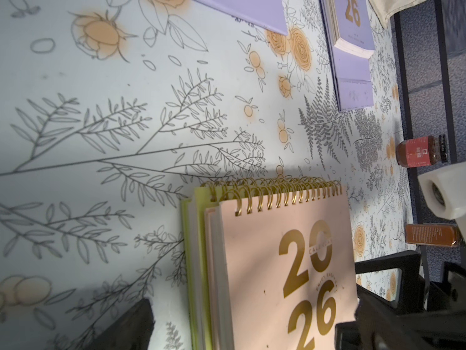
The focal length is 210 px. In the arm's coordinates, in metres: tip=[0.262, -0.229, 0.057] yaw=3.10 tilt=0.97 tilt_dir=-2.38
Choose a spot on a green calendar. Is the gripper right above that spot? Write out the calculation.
Green calendar: pixel (188, 261)
Spot straight below the gripper: (240, 301)
Gap right in the picture ≈ -0.013 m
Gap up in the picture ≈ 0.015 m
Picture right, in the arm's axes = (cos(yaw), sin(yaw)) = (cos(3.10), sin(3.10)) = (-0.999, 0.042)
Picture up, in the arm's axes = (-sin(yaw), cos(yaw)) = (-0.042, -0.999)
Move = gap right · picture right + gap up · picture up = -0.013 · (-0.999, 0.042) + 0.015 · (-0.042, -0.999) = (0.012, -0.016) m
Target = tip + move = (0.262, -0.229) + (0.012, -0.016) = (0.274, -0.245) m
Distance to move = √(0.012² + (-0.016)²) = 0.02000 m
Lined up (within 0.02 m)? 0.02000 ≥ 0.02, so no
